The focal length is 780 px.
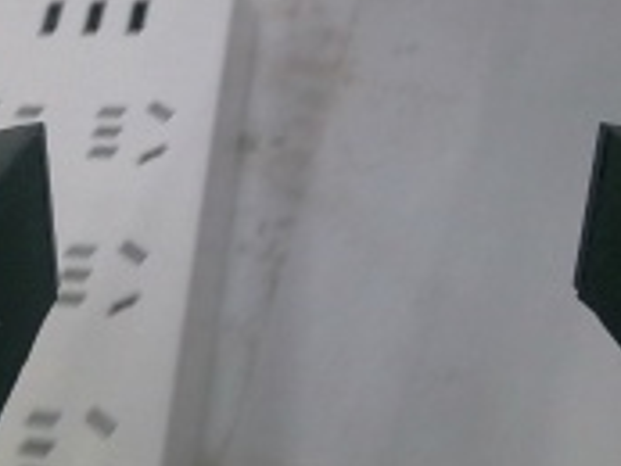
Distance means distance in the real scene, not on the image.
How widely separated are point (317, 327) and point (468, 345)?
0.130ft

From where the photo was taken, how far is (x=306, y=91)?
0.806ft

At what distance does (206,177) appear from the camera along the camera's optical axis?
8.04 inches

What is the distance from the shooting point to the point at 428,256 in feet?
0.722

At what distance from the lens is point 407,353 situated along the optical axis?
0.210 metres

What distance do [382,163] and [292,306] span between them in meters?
0.051

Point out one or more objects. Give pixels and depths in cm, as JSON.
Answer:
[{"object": "power strip", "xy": [98, 234], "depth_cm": 20.0}]

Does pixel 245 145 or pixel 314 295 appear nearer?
pixel 314 295

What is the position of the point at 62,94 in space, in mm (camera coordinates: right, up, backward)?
(-72, 40, -218)

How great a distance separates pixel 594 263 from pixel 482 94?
4.95 inches

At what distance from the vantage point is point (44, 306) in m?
0.112

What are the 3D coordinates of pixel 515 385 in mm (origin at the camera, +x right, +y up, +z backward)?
(51, -38, -205)

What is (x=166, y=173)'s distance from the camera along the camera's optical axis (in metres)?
0.205

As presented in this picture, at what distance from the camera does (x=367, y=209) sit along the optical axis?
0.746 feet

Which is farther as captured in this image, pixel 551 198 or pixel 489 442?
pixel 551 198

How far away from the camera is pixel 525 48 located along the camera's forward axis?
244 mm

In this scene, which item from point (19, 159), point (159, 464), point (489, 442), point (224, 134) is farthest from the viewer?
point (224, 134)

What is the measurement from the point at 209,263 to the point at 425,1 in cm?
11.6
